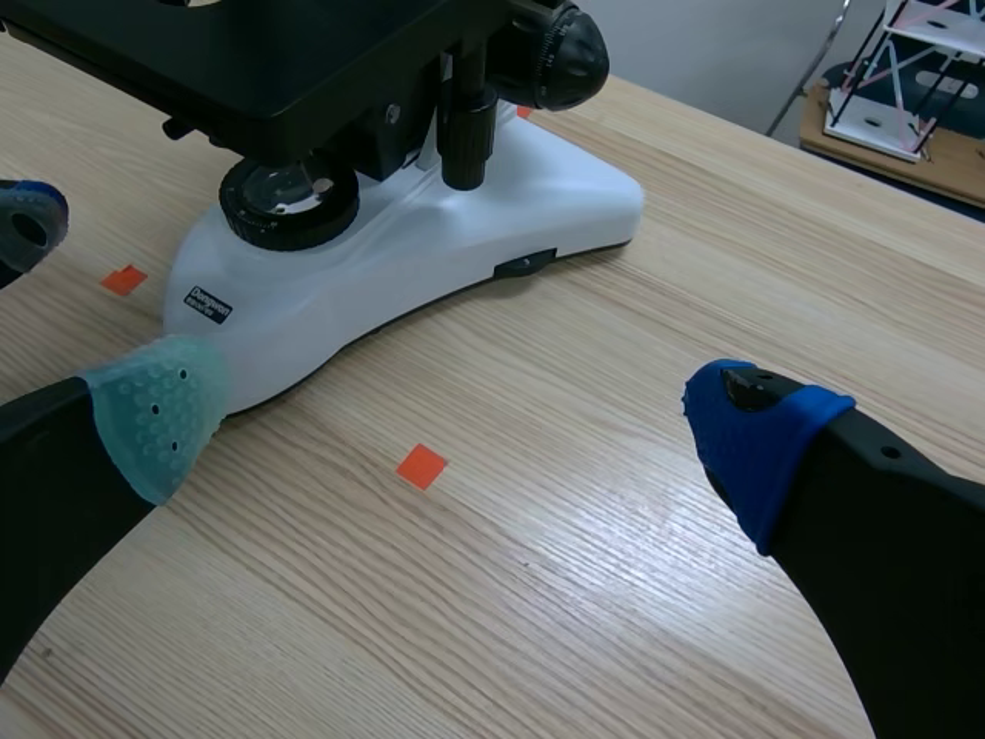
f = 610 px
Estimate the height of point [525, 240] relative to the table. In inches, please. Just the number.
1.5
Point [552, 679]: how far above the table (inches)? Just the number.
0.0
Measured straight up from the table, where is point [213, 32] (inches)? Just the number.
7.3
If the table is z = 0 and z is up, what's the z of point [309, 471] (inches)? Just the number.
0.0
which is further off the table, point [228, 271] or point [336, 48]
point [336, 48]
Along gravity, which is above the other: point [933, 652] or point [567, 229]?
point [933, 652]
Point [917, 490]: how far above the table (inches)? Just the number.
8.9
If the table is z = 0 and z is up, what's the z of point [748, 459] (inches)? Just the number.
7.9
